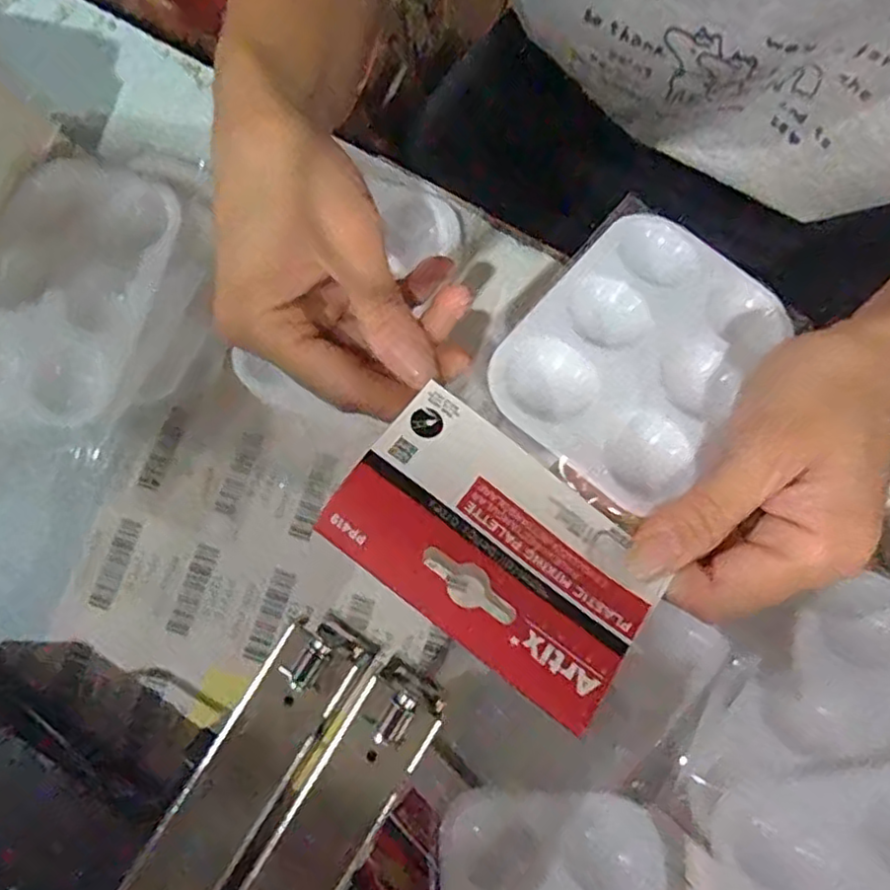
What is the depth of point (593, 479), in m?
0.231
